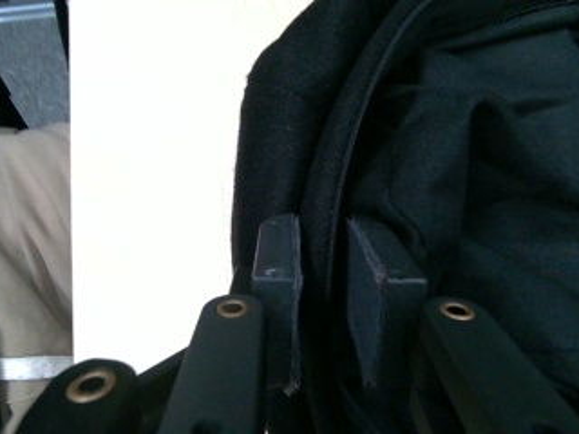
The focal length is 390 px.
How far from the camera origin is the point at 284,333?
7.2 centimetres

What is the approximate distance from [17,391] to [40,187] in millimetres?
123

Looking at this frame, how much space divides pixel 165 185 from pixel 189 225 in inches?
0.80

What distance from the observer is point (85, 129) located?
0.17 metres

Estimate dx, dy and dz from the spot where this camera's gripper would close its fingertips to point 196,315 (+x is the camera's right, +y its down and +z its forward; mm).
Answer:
(-41, 30, 32)

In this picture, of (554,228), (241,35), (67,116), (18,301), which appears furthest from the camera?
(67,116)

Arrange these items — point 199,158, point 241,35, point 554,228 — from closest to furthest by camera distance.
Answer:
point 554,228 → point 199,158 → point 241,35

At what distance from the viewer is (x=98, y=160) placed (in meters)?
0.16

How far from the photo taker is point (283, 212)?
0.307ft

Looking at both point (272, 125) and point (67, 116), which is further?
point (67, 116)

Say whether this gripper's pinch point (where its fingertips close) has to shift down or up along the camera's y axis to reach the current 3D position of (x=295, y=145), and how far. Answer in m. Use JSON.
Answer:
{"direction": "up", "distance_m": 0.023}

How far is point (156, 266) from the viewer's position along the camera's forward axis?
15.0 cm

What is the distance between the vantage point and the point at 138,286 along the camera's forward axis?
14.7cm

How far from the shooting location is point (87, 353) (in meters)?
0.14

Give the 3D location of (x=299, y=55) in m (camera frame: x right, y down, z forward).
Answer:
(0.002, -0.038, 0.093)

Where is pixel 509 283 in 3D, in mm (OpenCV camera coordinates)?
(64, 19, 115)

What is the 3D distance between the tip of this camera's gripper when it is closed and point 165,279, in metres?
0.07

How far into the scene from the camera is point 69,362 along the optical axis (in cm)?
22.1

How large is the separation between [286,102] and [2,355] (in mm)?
219

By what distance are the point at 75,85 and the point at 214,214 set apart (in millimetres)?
90

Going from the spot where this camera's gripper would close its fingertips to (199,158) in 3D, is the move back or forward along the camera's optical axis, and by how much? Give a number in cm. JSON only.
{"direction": "forward", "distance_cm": 5.3}

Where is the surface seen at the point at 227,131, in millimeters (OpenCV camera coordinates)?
(-27, -37, 170)

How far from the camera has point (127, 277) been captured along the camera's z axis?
0.486 ft

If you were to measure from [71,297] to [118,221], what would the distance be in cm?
12.3

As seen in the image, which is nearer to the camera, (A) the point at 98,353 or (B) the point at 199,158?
(A) the point at 98,353

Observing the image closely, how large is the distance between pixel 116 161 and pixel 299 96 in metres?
0.10
